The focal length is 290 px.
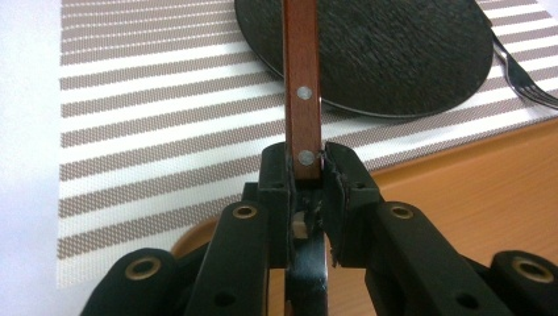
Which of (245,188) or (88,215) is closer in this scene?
(245,188)

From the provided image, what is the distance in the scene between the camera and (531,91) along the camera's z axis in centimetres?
23.7

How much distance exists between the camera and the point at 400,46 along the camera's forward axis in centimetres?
23.4

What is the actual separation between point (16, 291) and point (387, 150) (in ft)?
0.737

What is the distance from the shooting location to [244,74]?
0.703ft

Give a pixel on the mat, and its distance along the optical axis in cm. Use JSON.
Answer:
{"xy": [152, 132], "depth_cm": 18.6}

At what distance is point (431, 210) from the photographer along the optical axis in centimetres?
17.9

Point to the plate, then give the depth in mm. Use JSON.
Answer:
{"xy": [395, 53], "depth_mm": 230}

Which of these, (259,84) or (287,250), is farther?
(259,84)

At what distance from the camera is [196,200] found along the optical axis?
0.169m

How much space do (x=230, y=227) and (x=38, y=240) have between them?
0.148 m

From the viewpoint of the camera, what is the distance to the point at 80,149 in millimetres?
176

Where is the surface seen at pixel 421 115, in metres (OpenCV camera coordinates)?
(0.093, -0.028, 0.186)

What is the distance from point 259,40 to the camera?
0.670ft

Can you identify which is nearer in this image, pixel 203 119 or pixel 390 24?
pixel 203 119

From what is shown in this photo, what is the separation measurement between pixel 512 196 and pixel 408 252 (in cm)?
18.5

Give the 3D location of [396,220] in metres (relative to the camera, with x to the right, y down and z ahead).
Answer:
(0.028, 0.015, 0.068)

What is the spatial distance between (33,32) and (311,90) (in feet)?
0.777

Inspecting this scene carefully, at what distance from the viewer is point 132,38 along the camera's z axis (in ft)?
0.720

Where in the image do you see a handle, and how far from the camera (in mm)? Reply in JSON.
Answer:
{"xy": [302, 79], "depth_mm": 98}
